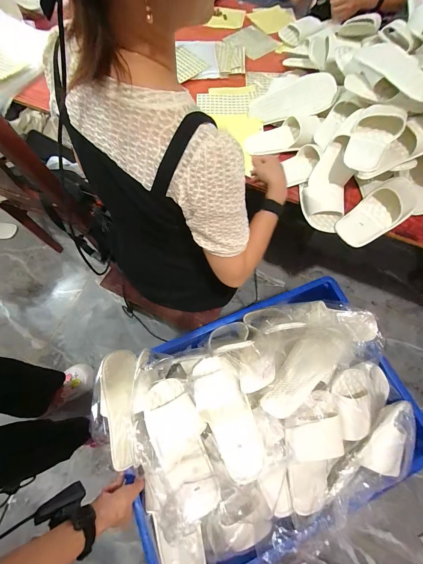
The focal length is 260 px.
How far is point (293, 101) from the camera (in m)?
0.72
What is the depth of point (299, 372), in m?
0.50
